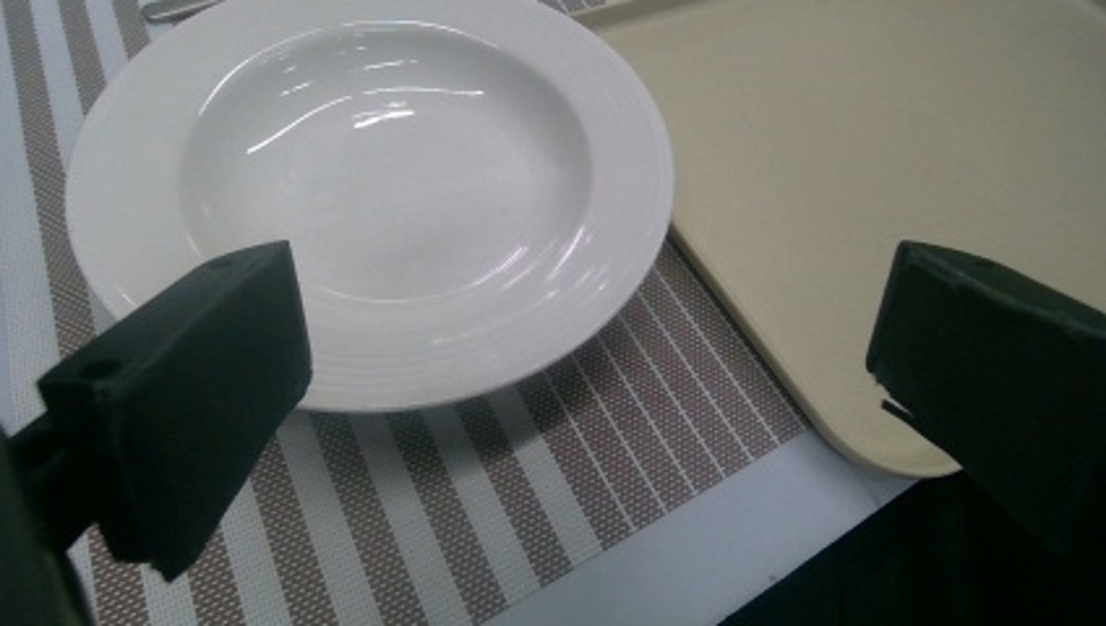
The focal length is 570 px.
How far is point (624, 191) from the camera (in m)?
0.216
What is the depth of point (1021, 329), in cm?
6.8
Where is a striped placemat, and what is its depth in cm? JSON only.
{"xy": [408, 517], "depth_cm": 17.8}
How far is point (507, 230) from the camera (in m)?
0.228
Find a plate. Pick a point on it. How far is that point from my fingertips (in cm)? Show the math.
Where the fingertips would meet: at (578, 288), depth ≈ 10.8 cm
Plate: at (423, 136), depth ≈ 24.9 cm
Forward = object depth - fingertip depth = 24.9 - 10.8 = 14.1 cm
Right of the fingertips ≈ -6.2 cm
Down from the fingertips ≈ -7.3 cm
Total distance = √(forward² + right² + down²) = √(14.1² + (-6.2)² + (-7.3)²) = 17.0 cm
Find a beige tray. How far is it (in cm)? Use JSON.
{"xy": [880, 123], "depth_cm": 29.2}
